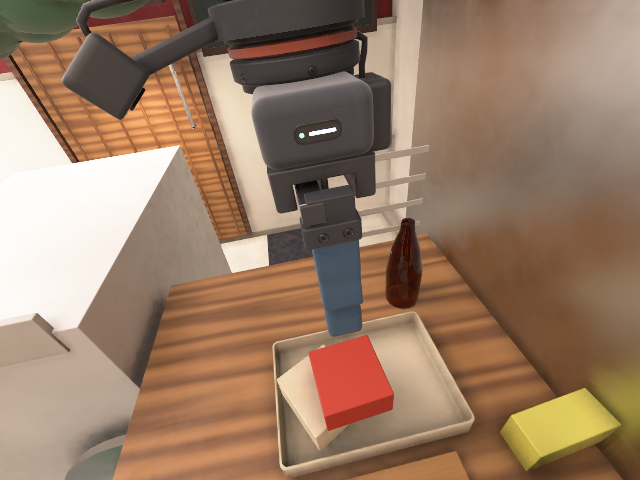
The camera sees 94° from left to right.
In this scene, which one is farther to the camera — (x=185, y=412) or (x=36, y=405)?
(x=36, y=405)

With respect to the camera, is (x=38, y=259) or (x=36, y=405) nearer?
(x=36, y=405)

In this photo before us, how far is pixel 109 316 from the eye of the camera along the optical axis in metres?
0.554

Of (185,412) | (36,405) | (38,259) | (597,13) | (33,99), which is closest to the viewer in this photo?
(597,13)

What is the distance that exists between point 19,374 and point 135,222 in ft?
1.144

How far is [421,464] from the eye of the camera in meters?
0.407

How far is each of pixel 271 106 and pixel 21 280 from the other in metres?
0.755

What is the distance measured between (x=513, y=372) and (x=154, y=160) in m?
1.166

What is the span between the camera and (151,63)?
124 mm

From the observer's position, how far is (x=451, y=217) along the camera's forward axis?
0.690 metres

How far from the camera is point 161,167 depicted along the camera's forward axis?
0.980 metres

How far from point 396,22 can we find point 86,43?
1972 mm

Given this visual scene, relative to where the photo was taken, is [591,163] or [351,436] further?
[351,436]

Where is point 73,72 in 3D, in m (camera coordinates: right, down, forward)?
(-0.092, -0.063, 0.111)

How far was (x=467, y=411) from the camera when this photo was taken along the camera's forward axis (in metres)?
0.432

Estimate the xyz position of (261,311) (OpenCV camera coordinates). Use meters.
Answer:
(-0.130, 0.159, 0.663)

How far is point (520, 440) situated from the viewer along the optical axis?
393 millimetres

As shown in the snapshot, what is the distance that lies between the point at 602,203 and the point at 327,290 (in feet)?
1.286

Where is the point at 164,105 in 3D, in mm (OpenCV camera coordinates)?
(-870, -753, 1665)

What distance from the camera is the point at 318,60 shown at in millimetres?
123

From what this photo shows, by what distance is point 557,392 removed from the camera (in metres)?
0.477

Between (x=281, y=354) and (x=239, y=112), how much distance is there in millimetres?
1610

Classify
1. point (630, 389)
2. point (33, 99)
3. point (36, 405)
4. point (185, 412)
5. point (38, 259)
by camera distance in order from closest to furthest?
point (630, 389) → point (185, 412) → point (36, 405) → point (38, 259) → point (33, 99)
